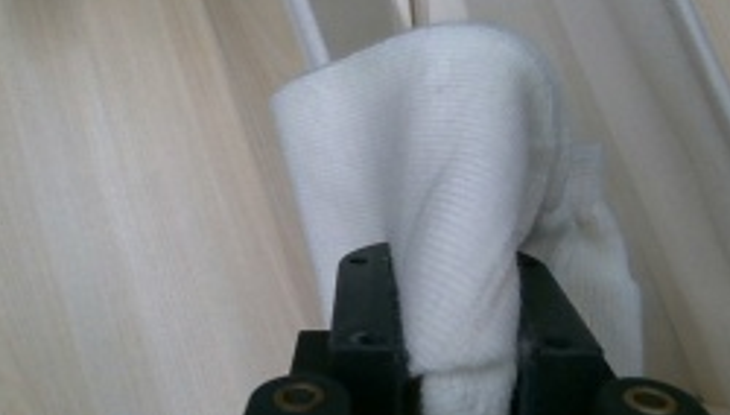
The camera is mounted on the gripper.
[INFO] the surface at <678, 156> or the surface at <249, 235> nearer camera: surface at <678, 156>
